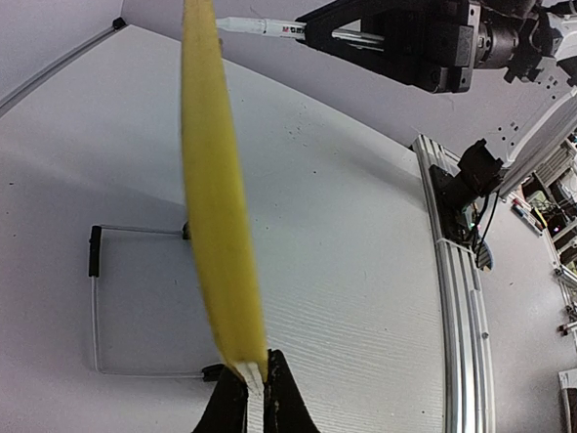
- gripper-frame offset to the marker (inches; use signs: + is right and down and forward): 0, -4, 5
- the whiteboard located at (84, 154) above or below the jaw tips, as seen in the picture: above
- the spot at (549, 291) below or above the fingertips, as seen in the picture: above
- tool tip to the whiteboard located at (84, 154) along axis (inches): 12
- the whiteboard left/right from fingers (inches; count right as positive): -9
